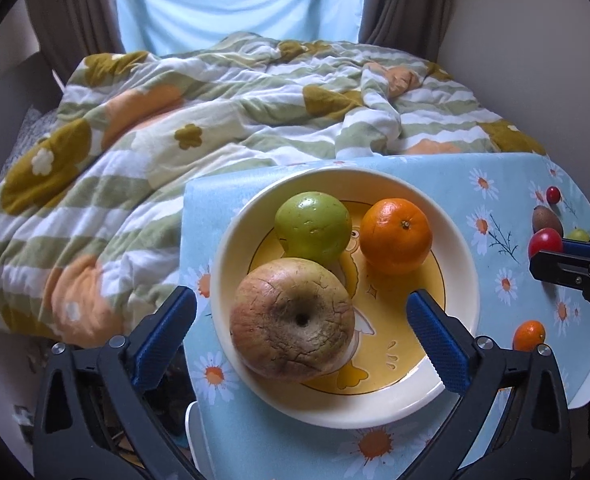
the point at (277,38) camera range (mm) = 1008
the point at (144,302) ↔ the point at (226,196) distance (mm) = 268
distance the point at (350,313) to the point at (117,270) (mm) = 429
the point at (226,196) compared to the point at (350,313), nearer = point at (350,313)
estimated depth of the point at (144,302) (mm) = 354
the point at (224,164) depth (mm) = 483
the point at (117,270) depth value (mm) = 371
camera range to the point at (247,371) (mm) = 132
